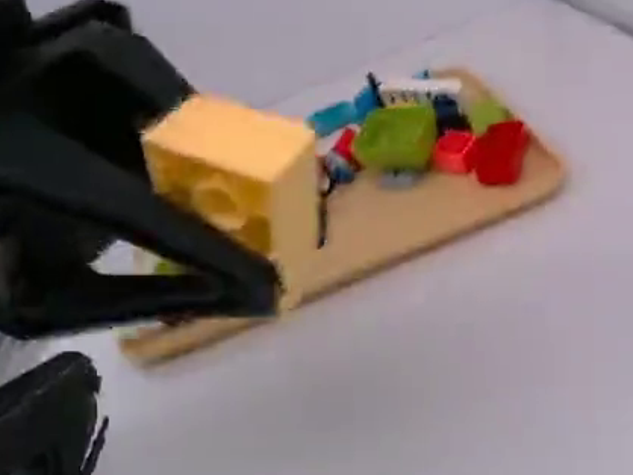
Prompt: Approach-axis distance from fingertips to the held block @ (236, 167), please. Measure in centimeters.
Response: About 3.7 cm, forward only.

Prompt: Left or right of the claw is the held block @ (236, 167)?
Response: It's left for the held block @ (236, 167).

